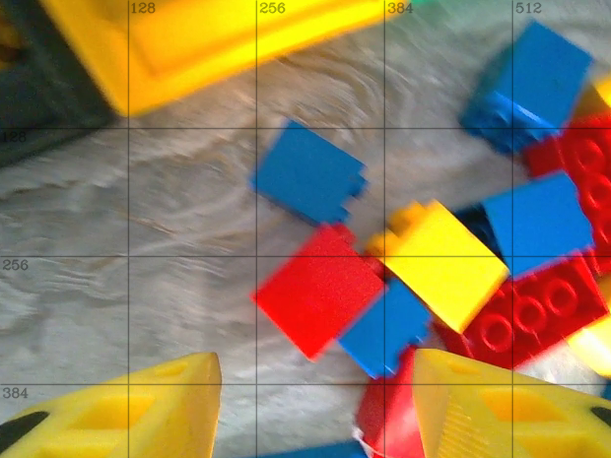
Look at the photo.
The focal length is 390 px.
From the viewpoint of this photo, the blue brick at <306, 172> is 6.2 in away.
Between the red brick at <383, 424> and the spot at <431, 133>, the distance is 5.0 in.
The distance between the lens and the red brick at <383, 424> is 5.3 in.
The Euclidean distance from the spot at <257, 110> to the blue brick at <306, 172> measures 1.6 in.
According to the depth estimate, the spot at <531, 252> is 5.8 in from the camera.
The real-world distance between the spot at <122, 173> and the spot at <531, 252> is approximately 6.7 in.
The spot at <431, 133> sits 7.1 in from the camera.
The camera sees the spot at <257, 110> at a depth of 6.8 in.
